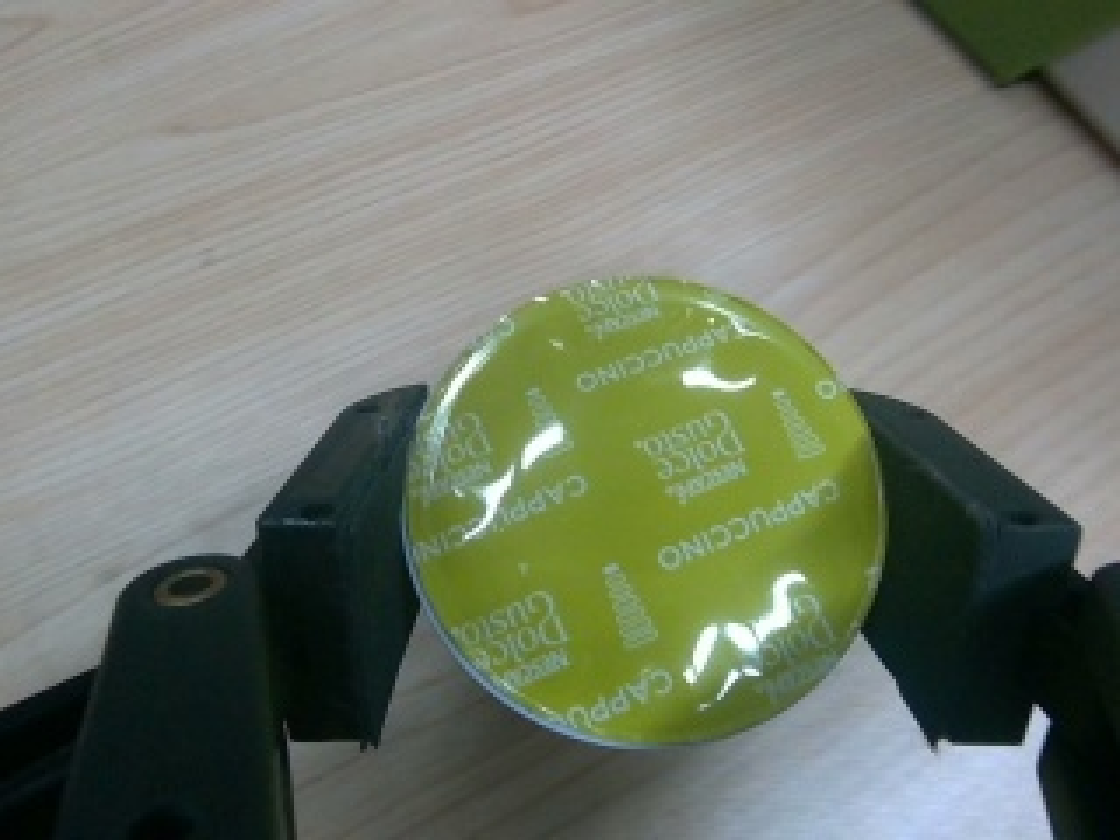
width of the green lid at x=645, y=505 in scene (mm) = 53
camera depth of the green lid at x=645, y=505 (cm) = 8
